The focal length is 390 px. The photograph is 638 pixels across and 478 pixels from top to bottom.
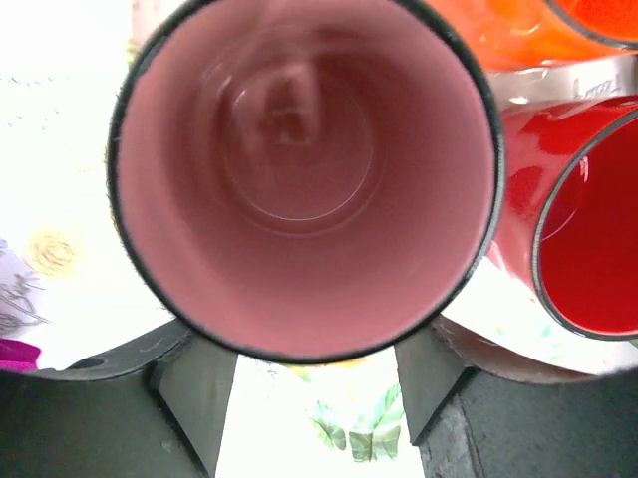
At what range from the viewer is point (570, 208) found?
21.3 cm

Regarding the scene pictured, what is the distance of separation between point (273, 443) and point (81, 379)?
0.245 meters

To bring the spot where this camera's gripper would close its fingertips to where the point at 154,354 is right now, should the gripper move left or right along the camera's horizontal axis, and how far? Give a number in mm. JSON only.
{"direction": "left", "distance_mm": 32}

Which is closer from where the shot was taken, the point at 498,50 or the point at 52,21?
the point at 498,50

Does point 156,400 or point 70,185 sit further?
point 70,185

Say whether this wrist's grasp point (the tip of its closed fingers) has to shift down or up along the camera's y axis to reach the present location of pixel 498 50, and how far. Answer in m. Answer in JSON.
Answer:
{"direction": "up", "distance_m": 0.088}

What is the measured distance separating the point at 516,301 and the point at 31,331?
0.936 ft

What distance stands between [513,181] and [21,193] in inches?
8.94

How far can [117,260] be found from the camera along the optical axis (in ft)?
0.685

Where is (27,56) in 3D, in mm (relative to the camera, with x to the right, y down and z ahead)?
(-132, -84, 173)

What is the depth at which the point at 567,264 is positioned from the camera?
189 mm

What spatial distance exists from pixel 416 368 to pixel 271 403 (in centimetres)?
16.9

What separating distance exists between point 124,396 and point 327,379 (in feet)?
0.657

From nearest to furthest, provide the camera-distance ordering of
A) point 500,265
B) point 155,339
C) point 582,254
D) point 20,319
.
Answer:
point 155,339 → point 500,265 → point 582,254 → point 20,319

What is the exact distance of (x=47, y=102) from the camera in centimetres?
18.0

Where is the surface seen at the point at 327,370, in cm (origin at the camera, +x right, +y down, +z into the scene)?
(0.4, 8.0, 24.3)

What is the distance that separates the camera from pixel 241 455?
0.263 m

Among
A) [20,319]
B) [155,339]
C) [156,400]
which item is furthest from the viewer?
[20,319]

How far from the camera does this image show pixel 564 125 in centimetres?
13.5

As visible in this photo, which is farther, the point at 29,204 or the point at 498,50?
the point at 29,204

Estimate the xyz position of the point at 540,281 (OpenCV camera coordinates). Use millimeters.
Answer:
(76, 13, 134)

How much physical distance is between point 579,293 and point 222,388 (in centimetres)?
15.1

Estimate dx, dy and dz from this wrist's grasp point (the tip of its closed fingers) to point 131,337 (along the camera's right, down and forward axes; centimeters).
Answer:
(-10.8, 3.6, 7.5)

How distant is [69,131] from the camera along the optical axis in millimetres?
185

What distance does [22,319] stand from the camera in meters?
0.213

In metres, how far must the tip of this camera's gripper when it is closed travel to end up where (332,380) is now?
0.119

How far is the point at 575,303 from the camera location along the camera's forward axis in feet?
0.520
